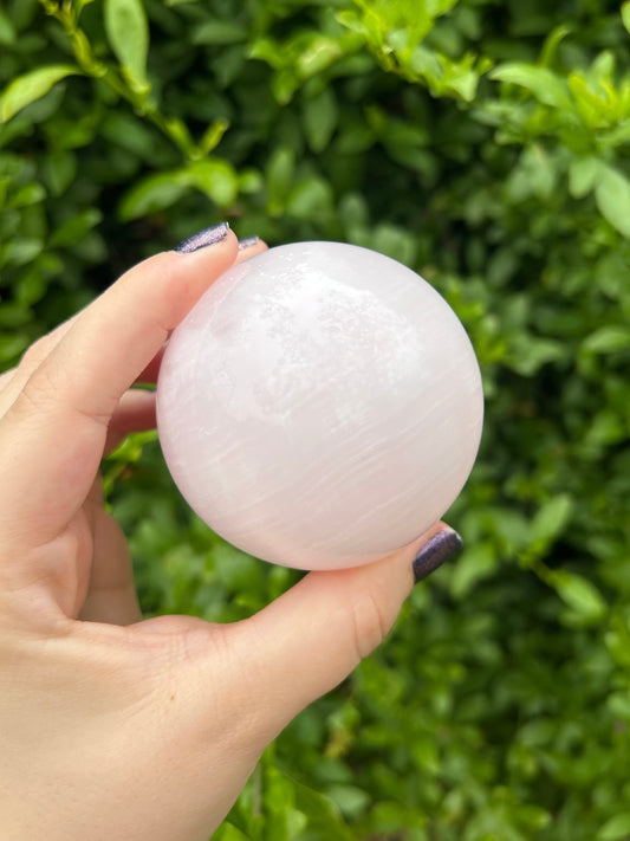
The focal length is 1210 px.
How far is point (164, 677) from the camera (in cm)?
40.2
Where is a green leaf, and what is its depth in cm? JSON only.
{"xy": [536, 83], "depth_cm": 45.3}
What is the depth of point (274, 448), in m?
0.383
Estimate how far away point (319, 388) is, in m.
0.381
